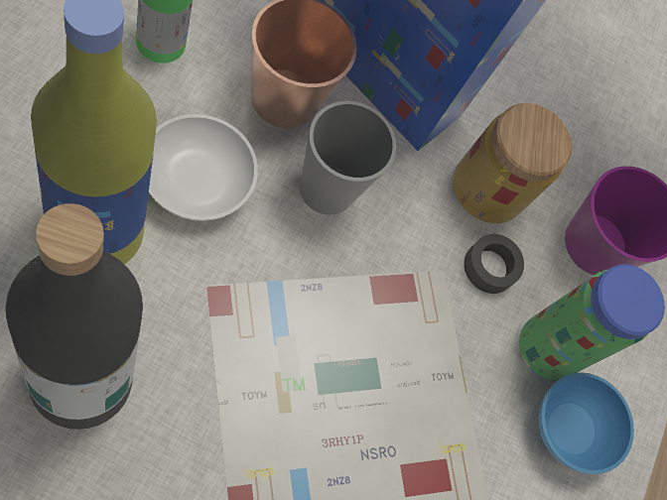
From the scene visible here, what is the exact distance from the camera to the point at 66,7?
473 millimetres

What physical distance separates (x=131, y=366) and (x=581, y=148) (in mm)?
505

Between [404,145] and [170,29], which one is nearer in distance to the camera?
[170,29]

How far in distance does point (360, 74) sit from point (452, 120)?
3.75 inches

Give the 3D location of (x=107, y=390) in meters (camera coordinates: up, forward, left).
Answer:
(-0.091, 0.598, 0.146)

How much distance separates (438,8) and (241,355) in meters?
0.315

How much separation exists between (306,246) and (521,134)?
0.673ft

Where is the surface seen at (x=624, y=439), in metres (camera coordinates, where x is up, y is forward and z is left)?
(-0.160, 0.762, -0.246)

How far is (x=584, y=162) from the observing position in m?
0.888

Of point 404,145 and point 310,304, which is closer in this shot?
point 310,304

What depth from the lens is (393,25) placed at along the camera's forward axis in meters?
0.758

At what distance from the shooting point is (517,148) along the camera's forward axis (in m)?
0.748

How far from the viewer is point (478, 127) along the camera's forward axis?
0.873 metres

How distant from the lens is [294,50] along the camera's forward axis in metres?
0.817

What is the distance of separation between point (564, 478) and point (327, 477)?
0.206m

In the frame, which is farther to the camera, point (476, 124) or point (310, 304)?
point (476, 124)

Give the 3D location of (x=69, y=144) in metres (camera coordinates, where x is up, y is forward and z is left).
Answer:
(0.063, 0.553, 0.158)

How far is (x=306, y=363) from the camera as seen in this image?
749 mm

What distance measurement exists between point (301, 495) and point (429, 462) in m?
0.110

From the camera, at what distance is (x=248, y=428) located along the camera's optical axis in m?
0.720

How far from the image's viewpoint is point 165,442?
702mm
